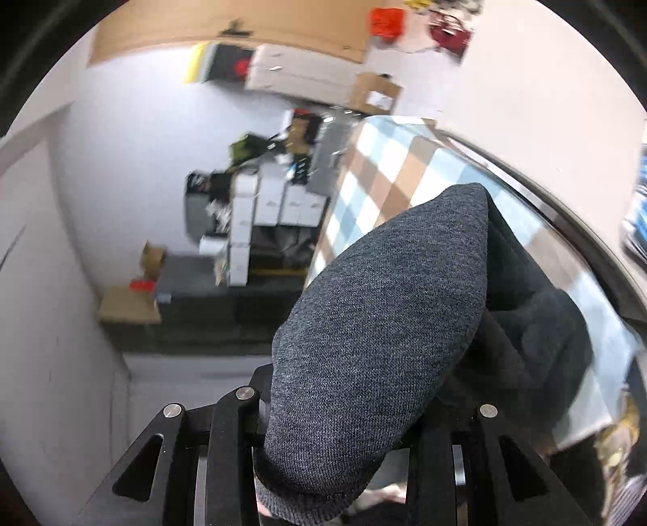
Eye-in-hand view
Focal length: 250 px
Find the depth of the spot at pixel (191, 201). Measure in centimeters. I'd estimate 148.4 centimeters.
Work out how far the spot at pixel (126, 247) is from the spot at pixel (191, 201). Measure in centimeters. I get 87.8 centimeters.
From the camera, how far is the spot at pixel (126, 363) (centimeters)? Approximately 214.6 centimeters.
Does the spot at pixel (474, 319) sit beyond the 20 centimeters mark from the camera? No.
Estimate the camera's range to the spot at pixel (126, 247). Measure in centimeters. About 165.7 centimeters.
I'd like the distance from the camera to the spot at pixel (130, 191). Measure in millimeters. That's 1364 millimeters.
